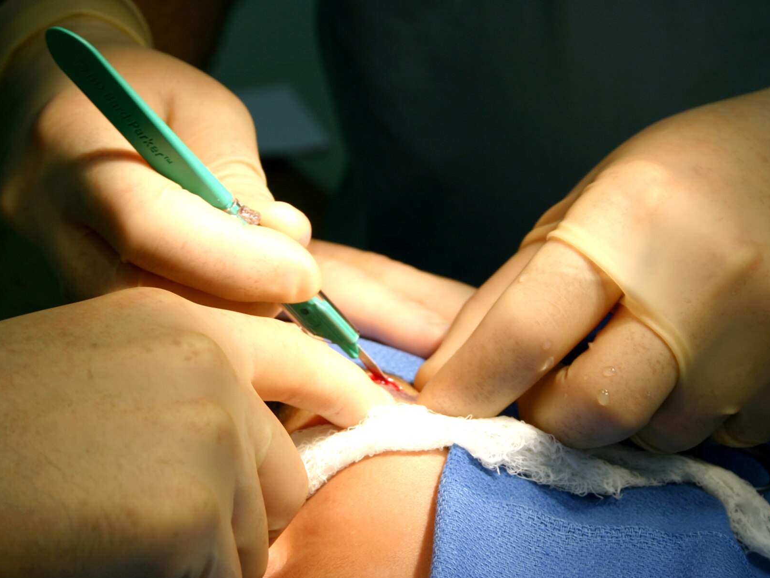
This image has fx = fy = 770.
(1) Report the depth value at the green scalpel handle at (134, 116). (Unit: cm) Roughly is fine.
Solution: 23 cm
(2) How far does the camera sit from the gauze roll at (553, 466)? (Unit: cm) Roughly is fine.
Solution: 26 cm
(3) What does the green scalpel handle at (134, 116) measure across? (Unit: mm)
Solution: 12 mm
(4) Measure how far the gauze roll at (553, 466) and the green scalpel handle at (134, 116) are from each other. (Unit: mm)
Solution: 173 mm
